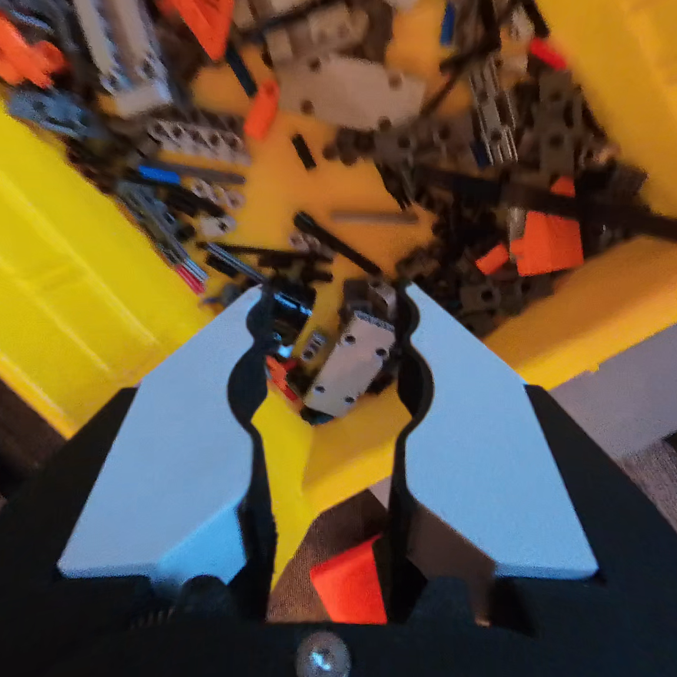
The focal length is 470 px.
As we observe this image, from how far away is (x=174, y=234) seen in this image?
0.701ft

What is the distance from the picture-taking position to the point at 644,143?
16.8 cm

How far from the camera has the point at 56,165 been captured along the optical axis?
0.195 meters

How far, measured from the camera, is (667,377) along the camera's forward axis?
0.763 feet

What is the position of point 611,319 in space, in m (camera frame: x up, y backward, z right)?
(0.007, -0.172, 0.100)

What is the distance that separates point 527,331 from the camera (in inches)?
7.81

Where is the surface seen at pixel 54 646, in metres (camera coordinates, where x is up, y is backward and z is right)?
(-0.036, -0.056, -0.033)

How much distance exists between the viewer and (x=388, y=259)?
218 mm

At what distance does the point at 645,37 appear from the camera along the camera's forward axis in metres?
0.136

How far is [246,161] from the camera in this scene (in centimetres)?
19.9

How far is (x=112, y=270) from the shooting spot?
19.2cm
